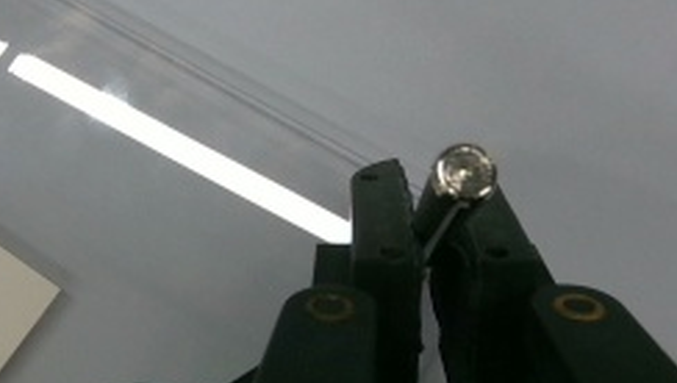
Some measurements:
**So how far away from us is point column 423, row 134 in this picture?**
I'd say 12.9 centimeters.

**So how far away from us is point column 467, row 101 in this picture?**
I'd say 13.1 centimeters.

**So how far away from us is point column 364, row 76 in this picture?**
I'd say 13.3 centimeters.

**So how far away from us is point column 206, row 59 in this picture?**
I'd say 13.5 centimeters.

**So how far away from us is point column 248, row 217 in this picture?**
I'd say 12.5 centimeters.

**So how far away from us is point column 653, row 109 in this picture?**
I'd say 12.9 centimeters.

